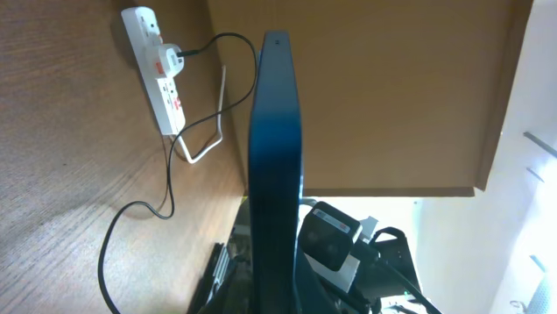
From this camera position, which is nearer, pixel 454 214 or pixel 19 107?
pixel 19 107

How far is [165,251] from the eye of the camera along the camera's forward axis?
1.635ft

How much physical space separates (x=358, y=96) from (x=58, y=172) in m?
0.715

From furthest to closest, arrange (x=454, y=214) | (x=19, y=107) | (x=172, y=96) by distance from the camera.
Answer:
1. (x=454, y=214)
2. (x=172, y=96)
3. (x=19, y=107)

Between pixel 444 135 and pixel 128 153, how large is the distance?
830mm

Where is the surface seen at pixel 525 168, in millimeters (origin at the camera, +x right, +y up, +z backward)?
(2204, -105, -2502)

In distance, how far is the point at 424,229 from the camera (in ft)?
9.488

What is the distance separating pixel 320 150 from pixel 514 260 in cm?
319.6

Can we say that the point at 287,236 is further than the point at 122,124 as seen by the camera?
No

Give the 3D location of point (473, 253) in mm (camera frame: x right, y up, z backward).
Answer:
(2035, -1011, -2936)

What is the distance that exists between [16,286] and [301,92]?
716 millimetres

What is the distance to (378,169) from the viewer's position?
91.7cm

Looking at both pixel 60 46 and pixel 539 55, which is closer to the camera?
pixel 60 46

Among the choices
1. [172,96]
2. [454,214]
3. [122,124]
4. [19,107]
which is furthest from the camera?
[454,214]

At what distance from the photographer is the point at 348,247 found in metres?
0.224

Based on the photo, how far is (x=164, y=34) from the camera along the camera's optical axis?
542 mm

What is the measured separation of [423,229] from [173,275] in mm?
2955

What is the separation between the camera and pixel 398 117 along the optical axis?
2.721ft

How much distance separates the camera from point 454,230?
2856 millimetres

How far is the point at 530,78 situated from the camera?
7.206 ft

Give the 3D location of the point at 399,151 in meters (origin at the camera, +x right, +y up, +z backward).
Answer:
(0.375, 0.018, -0.877)

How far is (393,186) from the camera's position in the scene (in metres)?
0.938

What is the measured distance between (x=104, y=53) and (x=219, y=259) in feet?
1.670
